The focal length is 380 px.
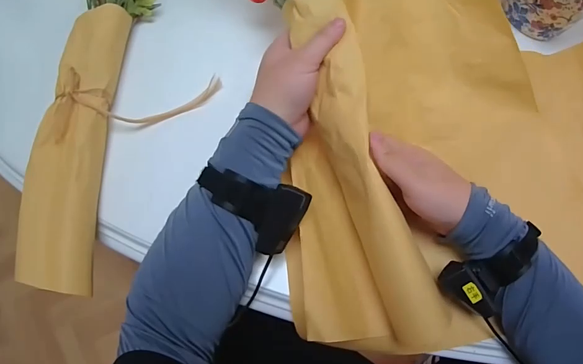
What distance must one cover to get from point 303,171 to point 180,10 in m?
0.344

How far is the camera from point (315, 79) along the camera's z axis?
372 millimetres

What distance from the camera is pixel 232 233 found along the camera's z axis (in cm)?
35.2

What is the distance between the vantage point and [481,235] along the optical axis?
12.73 inches

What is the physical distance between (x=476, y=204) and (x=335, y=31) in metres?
0.220

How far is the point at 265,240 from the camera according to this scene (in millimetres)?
366

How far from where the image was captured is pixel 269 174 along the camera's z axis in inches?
14.60

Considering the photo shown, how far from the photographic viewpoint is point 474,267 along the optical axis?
33.9 centimetres

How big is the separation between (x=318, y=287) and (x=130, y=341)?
0.614 ft

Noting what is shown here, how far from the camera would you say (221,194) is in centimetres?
35.4

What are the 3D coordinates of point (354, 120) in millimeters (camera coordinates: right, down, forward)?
(58, -57, 349)

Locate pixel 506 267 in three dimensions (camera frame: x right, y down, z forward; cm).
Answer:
(20.3, 8.9, 32.2)

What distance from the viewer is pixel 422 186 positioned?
327 millimetres

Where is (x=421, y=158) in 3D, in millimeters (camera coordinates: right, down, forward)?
(120, -21, 339)

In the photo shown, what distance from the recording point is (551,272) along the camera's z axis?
0.302 m

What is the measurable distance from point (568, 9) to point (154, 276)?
0.639 metres
